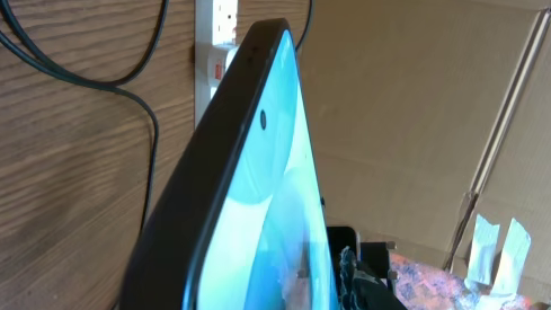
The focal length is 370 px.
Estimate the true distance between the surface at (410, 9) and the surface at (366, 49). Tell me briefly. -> Estimated: 0.113 m.
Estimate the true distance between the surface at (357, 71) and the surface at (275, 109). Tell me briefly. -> Estimated: 0.740 m.
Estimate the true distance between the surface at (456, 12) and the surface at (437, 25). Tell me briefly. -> Estimated: 0.039 m.
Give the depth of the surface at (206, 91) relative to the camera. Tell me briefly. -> The camera is 0.454 m from the surface at (206, 91).
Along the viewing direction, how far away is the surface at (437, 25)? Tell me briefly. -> Roughly 0.682 m.
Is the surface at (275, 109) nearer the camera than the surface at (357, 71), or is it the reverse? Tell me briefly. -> The surface at (275, 109), it seems.
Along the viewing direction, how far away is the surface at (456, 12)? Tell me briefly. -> Close to 0.662 m.
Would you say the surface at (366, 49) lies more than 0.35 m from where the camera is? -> Yes
